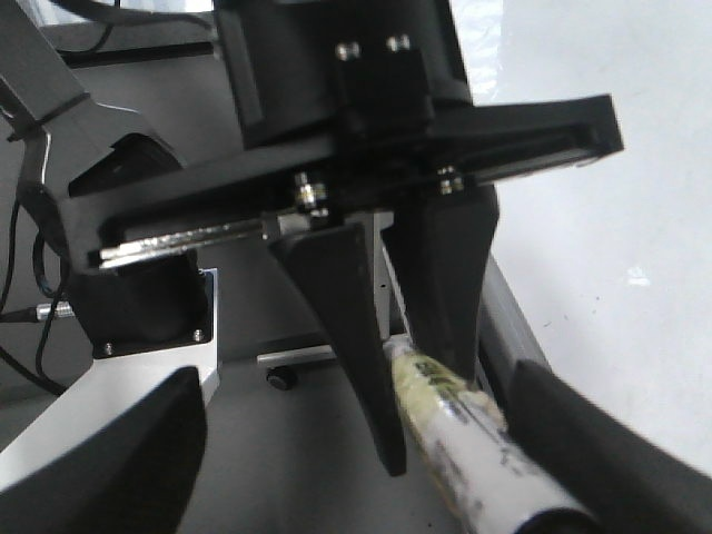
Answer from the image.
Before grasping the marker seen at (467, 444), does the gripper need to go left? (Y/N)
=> N
